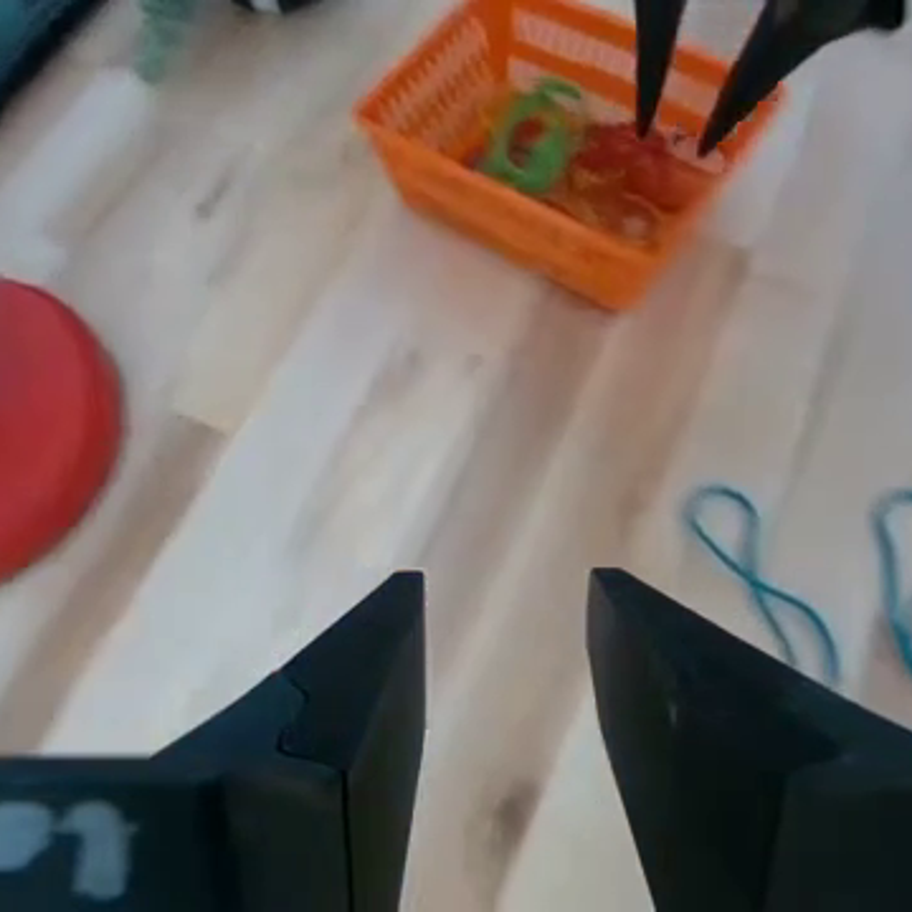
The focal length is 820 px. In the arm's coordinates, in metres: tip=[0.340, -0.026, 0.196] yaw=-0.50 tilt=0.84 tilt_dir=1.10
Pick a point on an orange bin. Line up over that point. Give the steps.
Orange bin: at (502, 41)
Going straight down, the gripper lands at: (489, 789)
Offset right in the image ~ 0.016 m
Offset up in the image ~ 0.337 m
Image right, in the arm's axes = (cos(yaw), sin(yaw)) = (cos(-0.50), sin(-0.50)) = (0.878, -0.479)
Image up, in the arm's axes = (-sin(yaw), cos(yaw)) = (0.479, 0.878)
Move = offset right * image right + offset up * image up = 0.016 * (0.878, -0.479) + 0.337 * (0.479, 0.878) = (0.175, 0.288) m
Goal = tip + move = (0.340, -0.026) + (0.175, 0.288) = (0.515, 0.262) m
Distance to move = sqrt(0.175**2 + 0.288**2) = 0.337 m
Already lined up (within 0.02 m)? 0.337 >= 0.02, so no
